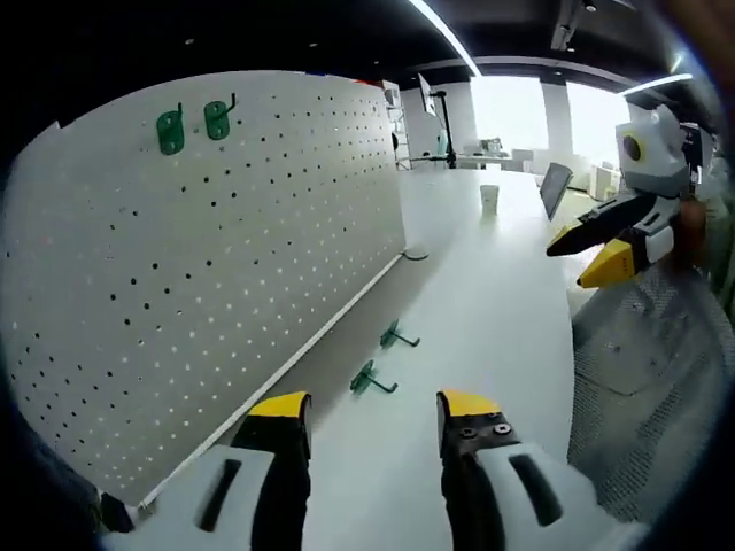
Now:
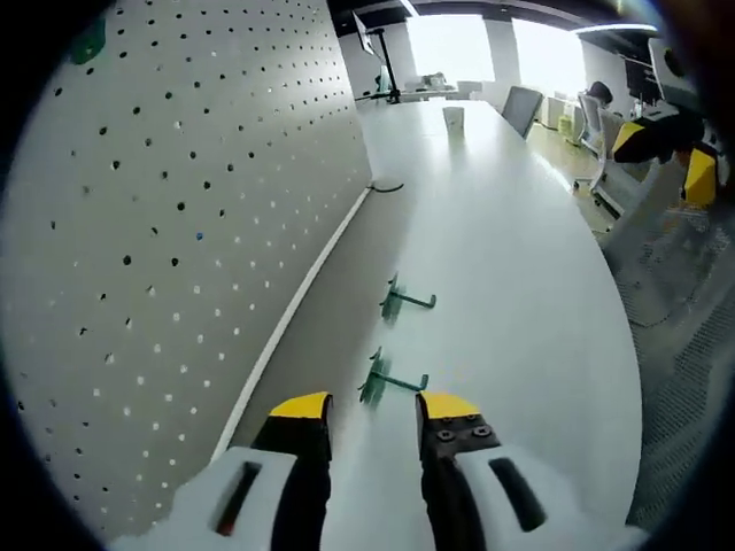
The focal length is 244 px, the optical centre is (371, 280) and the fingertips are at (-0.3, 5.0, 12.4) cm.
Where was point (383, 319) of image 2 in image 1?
[380, 347]
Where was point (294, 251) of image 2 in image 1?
[324, 299]
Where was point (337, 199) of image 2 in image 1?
[372, 261]
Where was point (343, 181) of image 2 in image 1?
[380, 248]
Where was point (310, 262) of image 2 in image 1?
[332, 312]
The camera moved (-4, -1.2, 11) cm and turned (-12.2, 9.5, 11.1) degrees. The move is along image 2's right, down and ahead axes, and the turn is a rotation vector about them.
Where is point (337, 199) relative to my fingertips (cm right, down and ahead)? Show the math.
In image 1: (372, 261)
Lens distortion: too large to triangulate
Depth by eye ~ 30.3 cm
Right of the camera ~ -4.5 cm
Down from the camera ~ -10.6 cm
Offset = (right, down, depth) - fingertips = (-4.5, -10.6, 30.3) - (-0.3, 5.0, 12.4) = (-4.2, -15.6, 17.9) cm
If I closed now, would that point be between the fingertips? no
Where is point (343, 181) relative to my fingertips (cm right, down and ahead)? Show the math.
In image 1: (380, 248)
Lens distortion: small
With the camera's turn undone = (380, 248) rotated by (12.2, -9.5, -11.1) degrees = (327, 195)
Disparity in x = 327 - 343 = -16 px
Pixels from centre = 327 - 371 = -44 px
Depth = (focal length * move right - pixels from centre * move ahead) / disparity = (244 * (-4) - (-44) * 11) / (-16) = (-976 - (-484)) / (-16) = -492 / (-16) = 30.8 cm
Right of the camera ~ -3.7 cm
Down from the camera ~ -13.3 cm
Offset = (right, down, depth) - fingertips = (-3.7, -13.3, 30.8) - (-0.3, 5.0, 12.4) = (-3.4, -18.3, 18.4) cm
If I closed now, would that point be between the fingertips? no
